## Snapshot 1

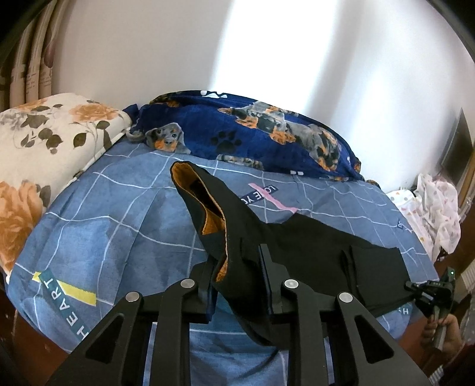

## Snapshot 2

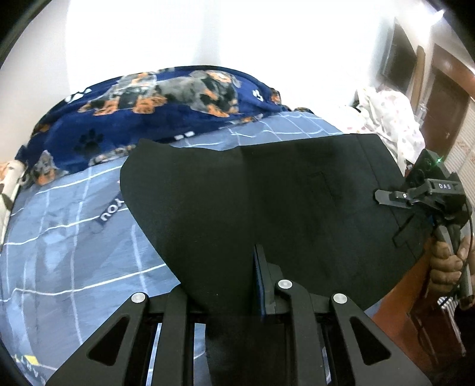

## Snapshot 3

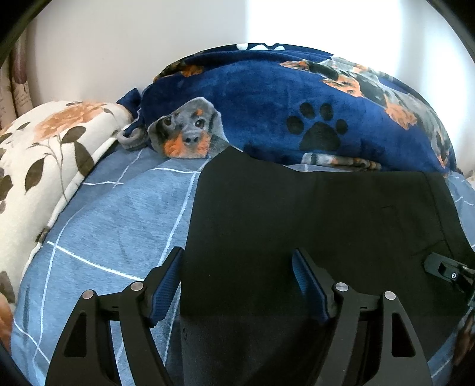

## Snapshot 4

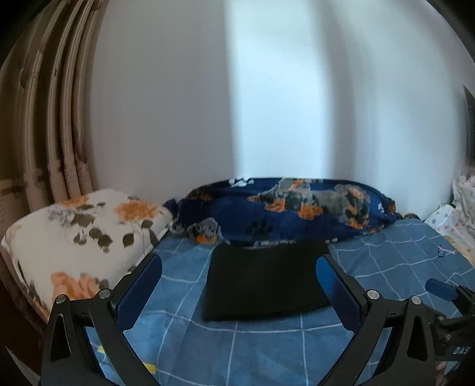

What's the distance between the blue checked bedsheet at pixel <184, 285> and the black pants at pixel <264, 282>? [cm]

18.9

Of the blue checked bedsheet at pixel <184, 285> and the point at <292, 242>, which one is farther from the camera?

point at <292, 242>

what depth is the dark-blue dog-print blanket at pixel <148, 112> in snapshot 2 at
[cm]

33.2

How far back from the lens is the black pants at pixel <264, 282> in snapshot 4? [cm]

36.7

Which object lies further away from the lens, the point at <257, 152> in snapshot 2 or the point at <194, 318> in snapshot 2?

point at <257, 152> in snapshot 2

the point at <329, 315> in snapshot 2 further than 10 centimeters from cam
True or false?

False

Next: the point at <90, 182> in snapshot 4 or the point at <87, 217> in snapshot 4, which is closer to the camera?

point at <87, 217> in snapshot 4

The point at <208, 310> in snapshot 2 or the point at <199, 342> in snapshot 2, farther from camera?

point at <199, 342> in snapshot 2

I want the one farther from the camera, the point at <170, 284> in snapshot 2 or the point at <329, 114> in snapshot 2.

point at <329, 114> in snapshot 2

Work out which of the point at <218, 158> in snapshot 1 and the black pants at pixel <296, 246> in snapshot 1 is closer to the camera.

black pants at pixel <296, 246> in snapshot 1

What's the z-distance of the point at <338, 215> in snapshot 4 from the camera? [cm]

50.3

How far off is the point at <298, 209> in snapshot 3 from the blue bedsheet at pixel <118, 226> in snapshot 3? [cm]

16.4

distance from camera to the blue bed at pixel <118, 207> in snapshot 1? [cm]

25.3

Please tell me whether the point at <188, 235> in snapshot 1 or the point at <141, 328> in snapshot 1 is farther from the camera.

point at <188, 235> in snapshot 1

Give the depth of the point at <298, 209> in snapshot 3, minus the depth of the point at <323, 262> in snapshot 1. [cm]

-13.1

